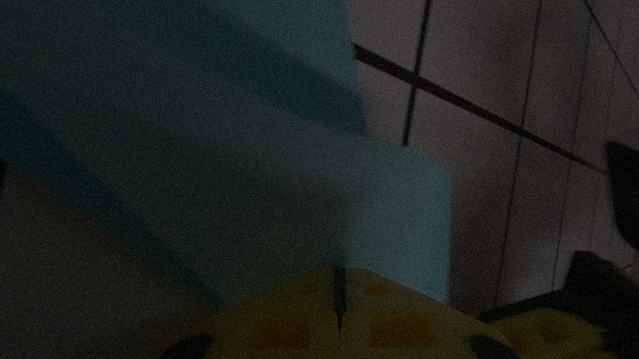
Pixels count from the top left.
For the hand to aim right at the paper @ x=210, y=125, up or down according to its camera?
up
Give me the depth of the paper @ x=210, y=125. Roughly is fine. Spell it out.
eight centimetres
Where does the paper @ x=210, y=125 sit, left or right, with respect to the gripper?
left
